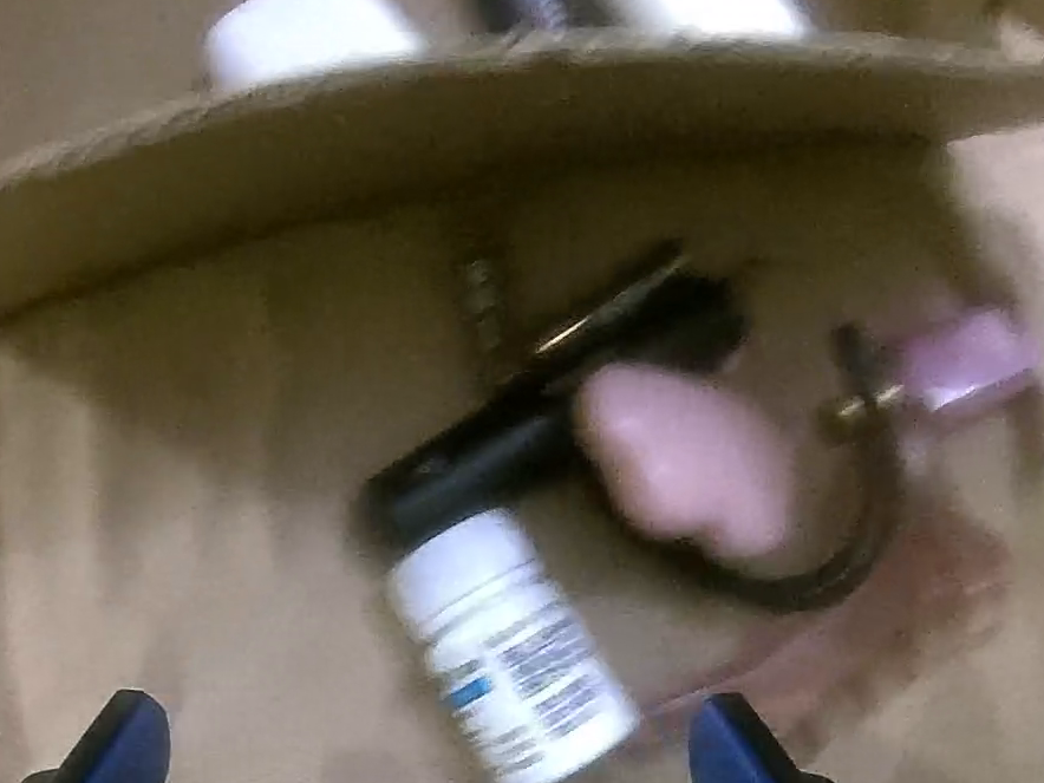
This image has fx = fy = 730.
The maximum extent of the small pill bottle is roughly five centimetres.
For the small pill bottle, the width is three centimetres.
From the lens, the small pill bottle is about thirteen centimetres away.
